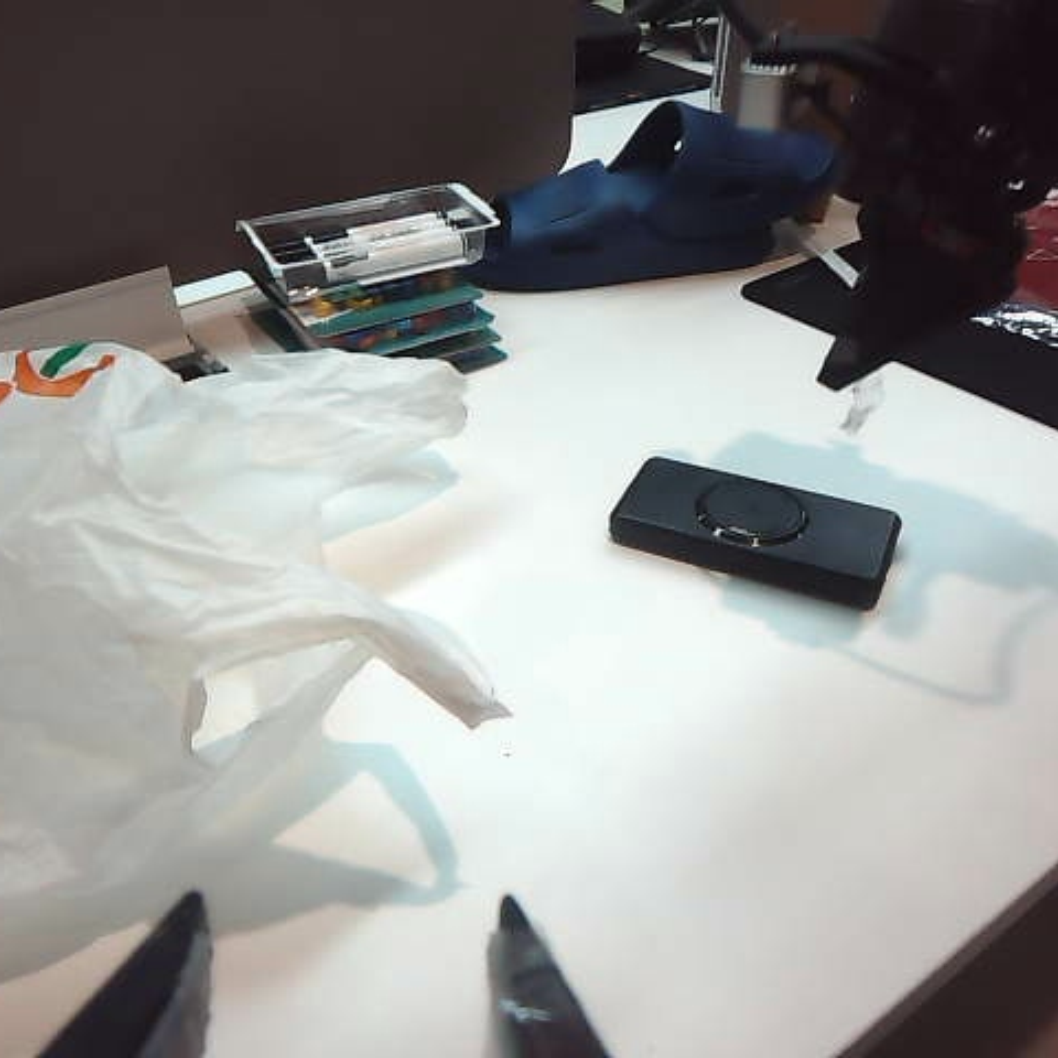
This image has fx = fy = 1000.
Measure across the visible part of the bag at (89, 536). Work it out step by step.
Real size: about 19.4 cm
Edge pixels: (72, 348), (121, 883)
Size in pixels = sqrt((121 - 72)^2 + (883 - 348)^2) = 537 px
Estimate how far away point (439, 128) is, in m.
0.860
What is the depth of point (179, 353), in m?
0.766
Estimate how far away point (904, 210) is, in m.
0.369
